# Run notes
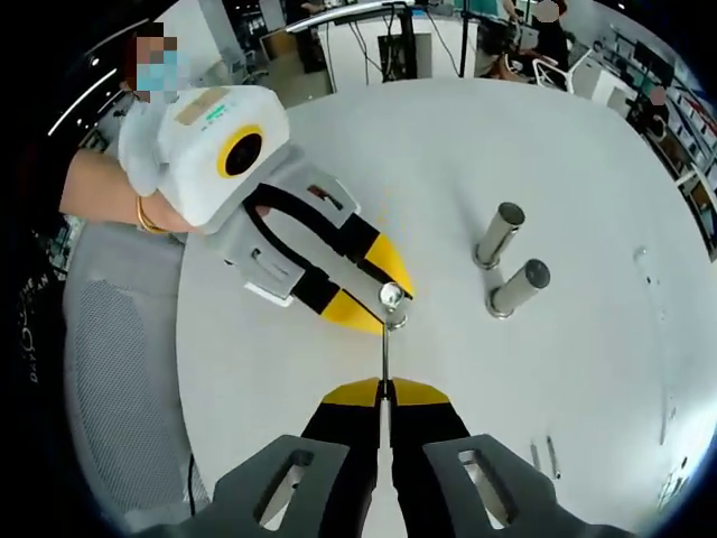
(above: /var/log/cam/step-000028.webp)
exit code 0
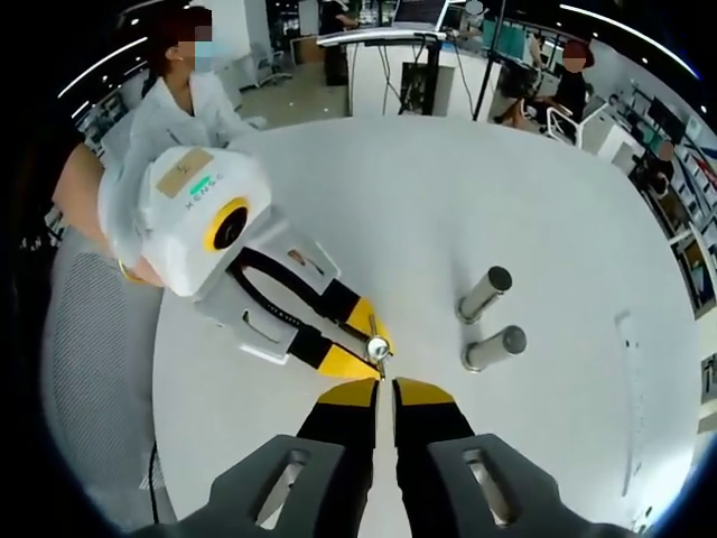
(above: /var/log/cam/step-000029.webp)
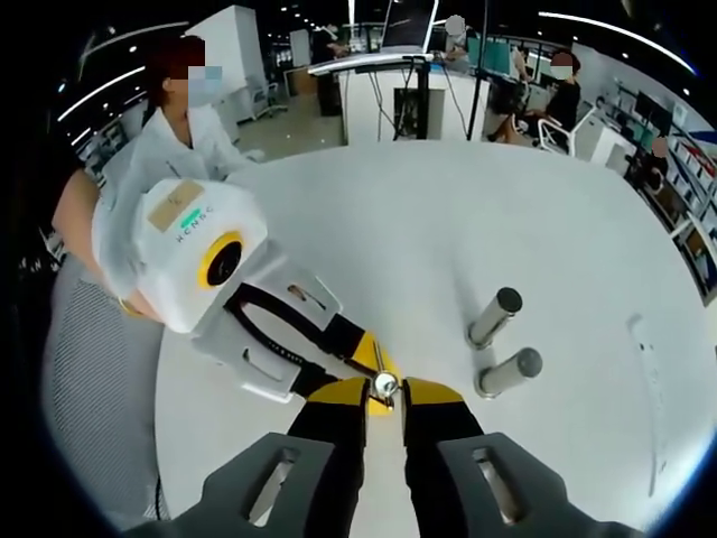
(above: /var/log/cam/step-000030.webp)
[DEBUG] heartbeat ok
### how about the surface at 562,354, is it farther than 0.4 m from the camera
No.

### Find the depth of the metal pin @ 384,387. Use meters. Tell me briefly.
0.112 m or so.

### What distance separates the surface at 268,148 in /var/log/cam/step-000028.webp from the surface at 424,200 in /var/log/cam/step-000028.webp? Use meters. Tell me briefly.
I get 0.160 m.

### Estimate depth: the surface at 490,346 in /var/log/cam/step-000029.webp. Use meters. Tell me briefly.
It's 0.139 m away.

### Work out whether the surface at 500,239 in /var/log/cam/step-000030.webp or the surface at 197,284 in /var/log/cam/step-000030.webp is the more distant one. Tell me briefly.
The surface at 500,239 in /var/log/cam/step-000030.webp is the farther one.

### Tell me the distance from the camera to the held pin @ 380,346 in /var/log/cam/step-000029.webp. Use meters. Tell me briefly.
0.126 m or so.

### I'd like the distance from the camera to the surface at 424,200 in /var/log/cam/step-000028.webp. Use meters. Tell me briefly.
It's roughly 0.220 m from the lens.

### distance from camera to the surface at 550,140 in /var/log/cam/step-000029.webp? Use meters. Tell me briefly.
Approximately 0.392 m.

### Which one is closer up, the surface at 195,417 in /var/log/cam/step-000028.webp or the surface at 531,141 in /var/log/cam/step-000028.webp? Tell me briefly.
the surface at 195,417 in /var/log/cam/step-000028.webp

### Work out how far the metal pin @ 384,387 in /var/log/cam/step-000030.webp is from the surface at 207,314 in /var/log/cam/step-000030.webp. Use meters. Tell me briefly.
~0.097 m

